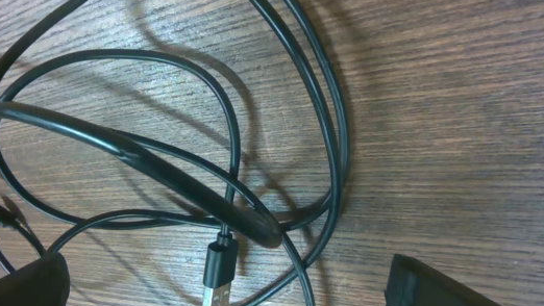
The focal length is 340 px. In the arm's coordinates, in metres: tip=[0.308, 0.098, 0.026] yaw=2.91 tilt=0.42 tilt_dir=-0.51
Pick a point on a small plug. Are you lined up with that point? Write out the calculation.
Small plug: pixel (223, 248)
Going straight down, the gripper lands at: (273, 211)
Offset right in the picture ≈ -0.015 m
Offset up in the picture ≈ -0.013 m
Picture right, in the arm's axes = (cos(yaw), sin(yaw)) = (cos(2.91), sin(2.91)) = (-0.973, 0.230)
Picture up, in the arm's axes = (-sin(yaw), cos(yaw)) = (-0.230, -0.973)
Move = offset right * picture right + offset up * picture up = -0.015 * (-0.973, 0.230) + (-0.013) * (-0.230, -0.973) = (0.018, 0.009) m
New position = tip + move = (0.308, 0.098) + (0.018, 0.009) = (0.326, 0.107) m
Distance to move = sqrt(0.018^2 + 0.009^2) = 0.02012 m
Lined up (within 0.02 m)? 0.02012 >= 0.02, so no
